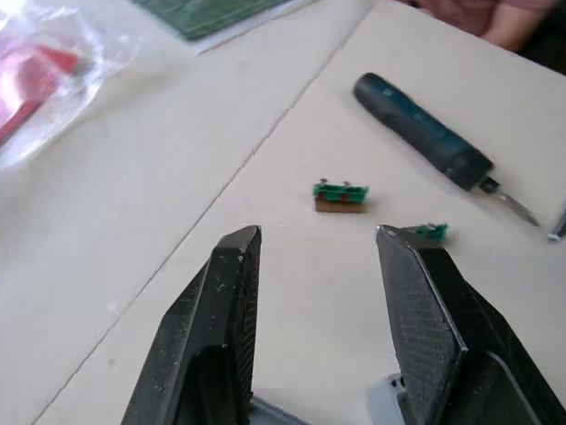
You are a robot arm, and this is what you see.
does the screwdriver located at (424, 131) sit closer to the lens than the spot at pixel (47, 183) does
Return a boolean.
false
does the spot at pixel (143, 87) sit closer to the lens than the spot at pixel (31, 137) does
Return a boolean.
false
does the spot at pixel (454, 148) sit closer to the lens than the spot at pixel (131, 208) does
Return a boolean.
false
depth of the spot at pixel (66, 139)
31.4 cm
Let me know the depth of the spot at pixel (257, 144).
35.0 cm
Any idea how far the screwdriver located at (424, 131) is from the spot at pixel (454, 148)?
3.5 cm
